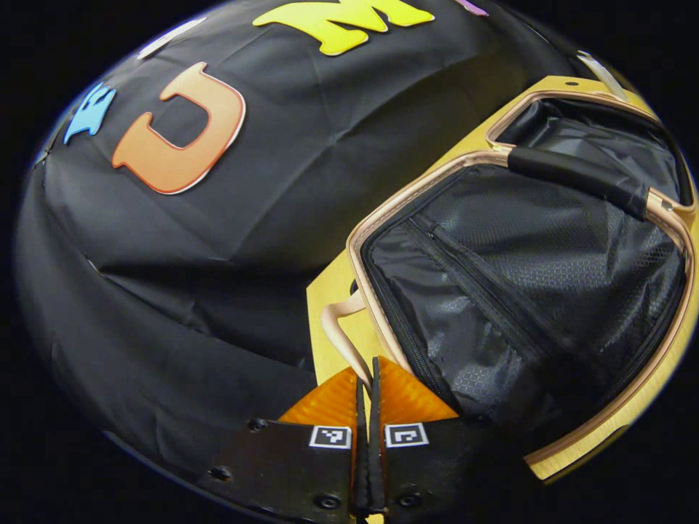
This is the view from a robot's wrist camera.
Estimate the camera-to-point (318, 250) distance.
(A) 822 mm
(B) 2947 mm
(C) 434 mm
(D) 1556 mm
(C)
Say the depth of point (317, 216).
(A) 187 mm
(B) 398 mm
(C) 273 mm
(B)
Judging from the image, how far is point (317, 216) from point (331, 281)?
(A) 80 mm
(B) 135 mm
(B)
